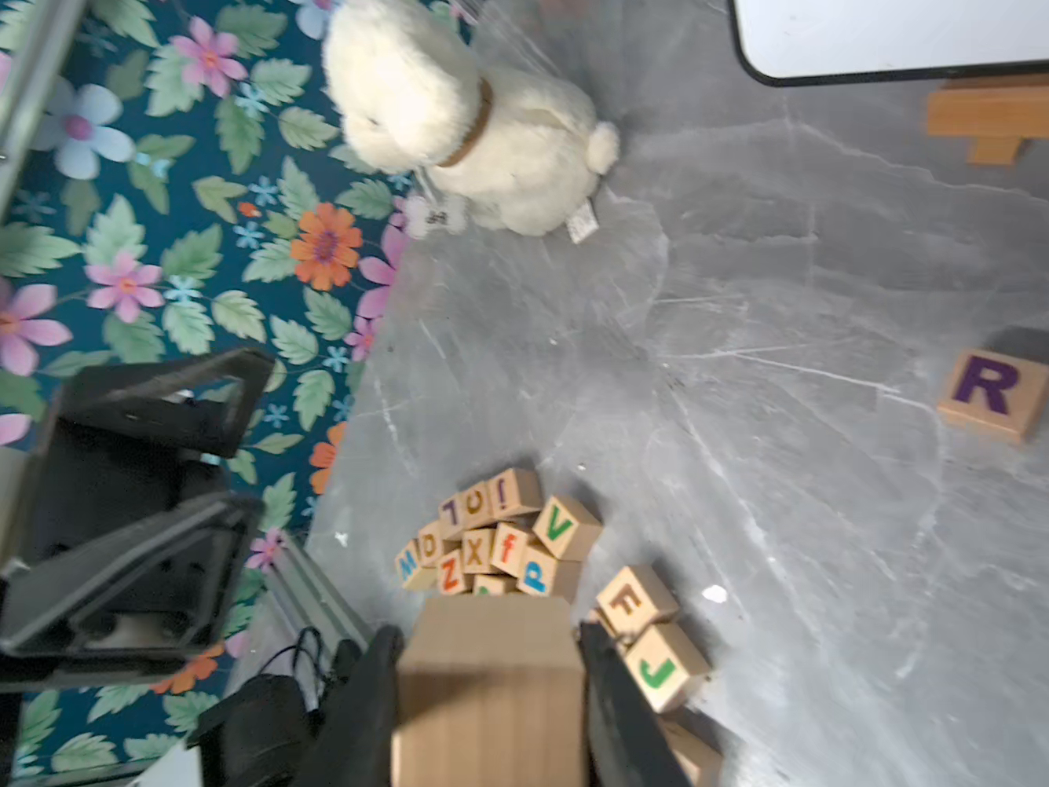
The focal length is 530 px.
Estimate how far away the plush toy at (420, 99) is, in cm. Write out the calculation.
Physical size ≈ 22.6 cm
Edges: (324, 50), (593, 189)
Apparent size = √((593 - 324)² + (189 - 50)²) = 303 px
Depth = focal length · physical size / apparent size = 530 · 22.6 / 303 = 39.5 cm
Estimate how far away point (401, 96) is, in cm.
33.4
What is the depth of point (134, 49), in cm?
52.6
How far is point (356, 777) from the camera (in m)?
0.062
